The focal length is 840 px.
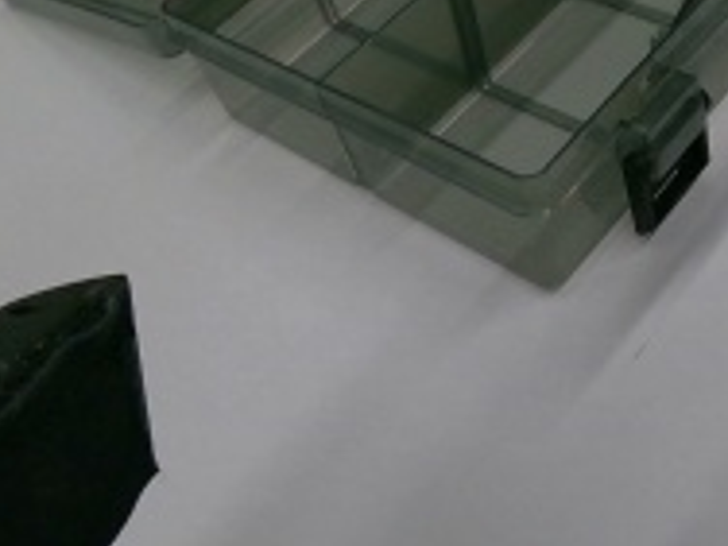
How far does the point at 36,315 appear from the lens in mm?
85

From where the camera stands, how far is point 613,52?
9.27 inches

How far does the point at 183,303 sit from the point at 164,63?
0.105 m

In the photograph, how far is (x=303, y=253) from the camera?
0.227m

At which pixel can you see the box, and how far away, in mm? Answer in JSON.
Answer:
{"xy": [509, 13], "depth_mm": 238}

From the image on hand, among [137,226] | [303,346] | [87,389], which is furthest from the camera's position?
[137,226]

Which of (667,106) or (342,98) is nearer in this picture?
(667,106)

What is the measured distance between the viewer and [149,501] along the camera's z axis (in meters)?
0.195

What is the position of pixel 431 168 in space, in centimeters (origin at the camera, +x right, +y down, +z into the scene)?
(1.5, -2.2, 18.2)

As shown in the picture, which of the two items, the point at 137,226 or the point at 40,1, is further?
the point at 40,1

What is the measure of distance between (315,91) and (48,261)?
10.1 cm

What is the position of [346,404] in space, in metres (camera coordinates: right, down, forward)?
(-0.003, 0.030, 0.195)

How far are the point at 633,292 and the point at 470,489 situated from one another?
5.9cm

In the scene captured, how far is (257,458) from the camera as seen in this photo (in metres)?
0.193

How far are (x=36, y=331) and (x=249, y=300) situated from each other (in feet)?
0.461

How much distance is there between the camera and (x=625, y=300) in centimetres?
18.8

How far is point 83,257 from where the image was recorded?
0.251 metres

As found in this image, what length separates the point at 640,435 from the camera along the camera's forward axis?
16.8 centimetres
